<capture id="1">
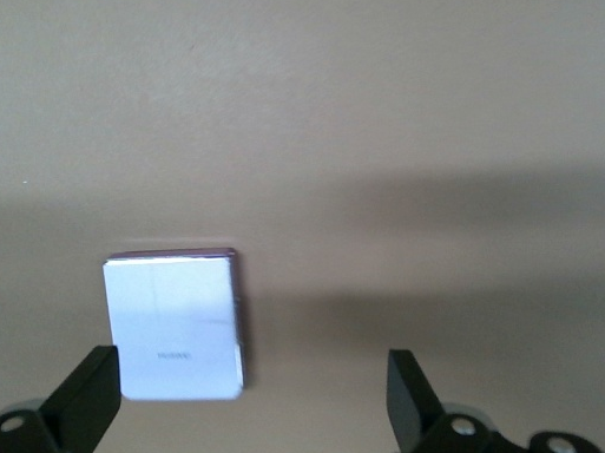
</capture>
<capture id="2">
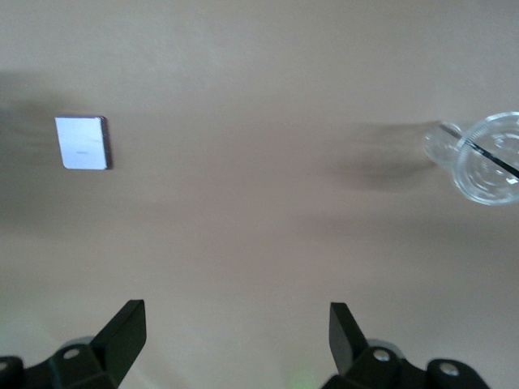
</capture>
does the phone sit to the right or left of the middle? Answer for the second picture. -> Left.
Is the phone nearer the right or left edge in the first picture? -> Left.
